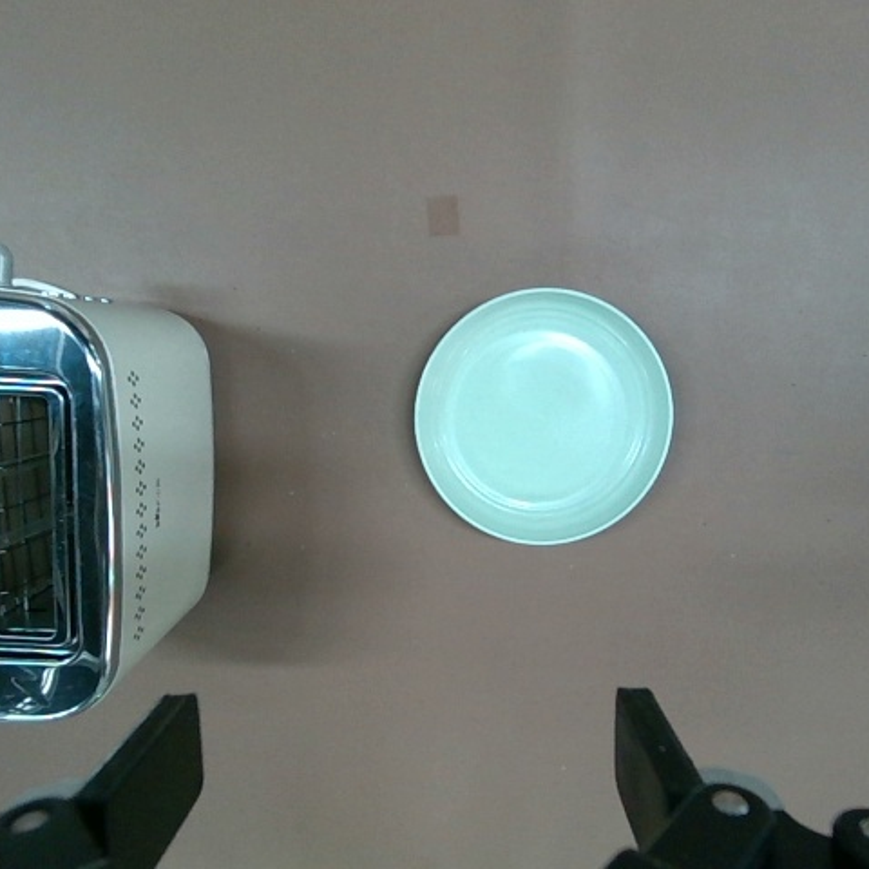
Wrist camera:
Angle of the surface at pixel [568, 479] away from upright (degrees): 88
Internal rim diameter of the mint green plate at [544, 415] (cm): 18.4
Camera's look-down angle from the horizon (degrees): 83
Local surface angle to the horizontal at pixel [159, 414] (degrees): 89
